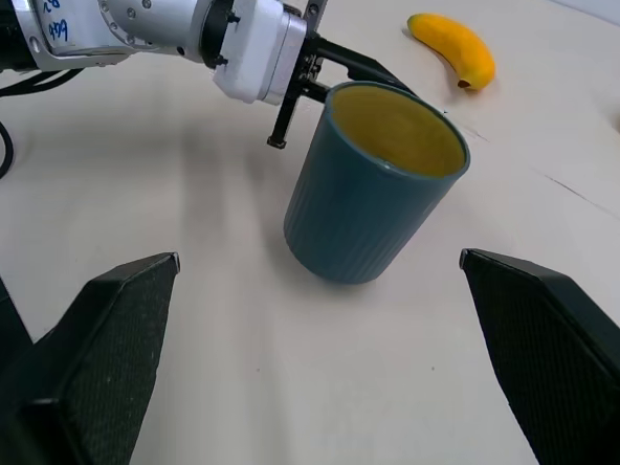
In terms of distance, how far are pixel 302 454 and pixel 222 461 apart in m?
0.040

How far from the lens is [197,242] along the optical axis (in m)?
0.278

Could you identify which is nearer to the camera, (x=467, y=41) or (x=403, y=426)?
(x=403, y=426)

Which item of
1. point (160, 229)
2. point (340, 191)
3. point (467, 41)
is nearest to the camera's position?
point (340, 191)

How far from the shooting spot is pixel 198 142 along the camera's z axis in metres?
0.334

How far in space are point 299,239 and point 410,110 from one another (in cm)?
9.6

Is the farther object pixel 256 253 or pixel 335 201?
pixel 256 253

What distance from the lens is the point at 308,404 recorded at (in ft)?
0.737

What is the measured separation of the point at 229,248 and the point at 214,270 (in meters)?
0.020

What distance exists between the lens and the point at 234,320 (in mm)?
248

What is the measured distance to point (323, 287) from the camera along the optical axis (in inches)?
10.66

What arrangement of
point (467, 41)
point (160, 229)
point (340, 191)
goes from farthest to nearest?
point (467, 41)
point (160, 229)
point (340, 191)

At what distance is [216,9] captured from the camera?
0.225 m

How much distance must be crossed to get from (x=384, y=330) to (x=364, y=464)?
7.6 centimetres

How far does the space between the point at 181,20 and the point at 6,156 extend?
0.171 m

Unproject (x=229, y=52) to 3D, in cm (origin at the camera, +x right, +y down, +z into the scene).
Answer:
(-4.4, -9.8, 22.3)

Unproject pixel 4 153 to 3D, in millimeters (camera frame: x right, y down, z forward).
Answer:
(-222, -58, 294)

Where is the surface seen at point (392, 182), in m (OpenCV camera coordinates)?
(0.038, -0.023, 0.192)

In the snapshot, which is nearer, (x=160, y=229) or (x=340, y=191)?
(x=340, y=191)

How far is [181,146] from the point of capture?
33.0 centimetres

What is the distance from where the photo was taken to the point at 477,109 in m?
0.438

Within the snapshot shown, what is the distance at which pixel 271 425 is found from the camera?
0.215 m

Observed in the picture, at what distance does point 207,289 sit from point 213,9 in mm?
162
